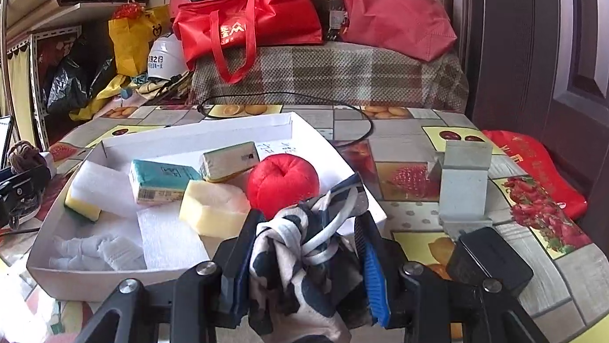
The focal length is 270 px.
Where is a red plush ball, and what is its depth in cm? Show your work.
Position in the image: (281, 185)
Edge pixels: (247, 198), (313, 166)
Apparent span = sqrt((313 - 247)**2 + (198 - 166)**2) = 73 px
Actual span ~ 6.6 cm
Distance = focal length * actual span / apparent span = 270 * 6.6 / 73 = 24.4 cm
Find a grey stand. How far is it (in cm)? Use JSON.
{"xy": [464, 186], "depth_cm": 24.7}
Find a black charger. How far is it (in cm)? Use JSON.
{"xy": [490, 259], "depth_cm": 15.3}
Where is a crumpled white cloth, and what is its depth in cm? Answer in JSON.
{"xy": [96, 250], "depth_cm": 14.2}
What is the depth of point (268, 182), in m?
0.229
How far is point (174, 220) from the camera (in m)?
0.209
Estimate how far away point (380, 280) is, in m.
0.074
